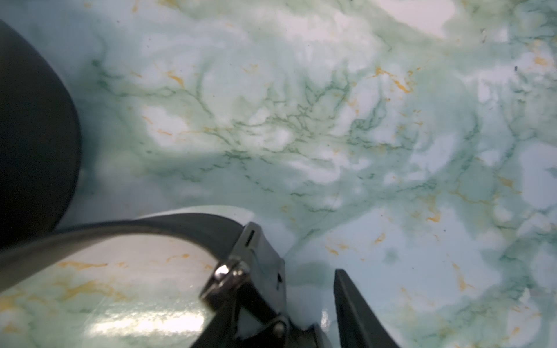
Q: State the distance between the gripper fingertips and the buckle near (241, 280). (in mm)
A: approximately 40 mm
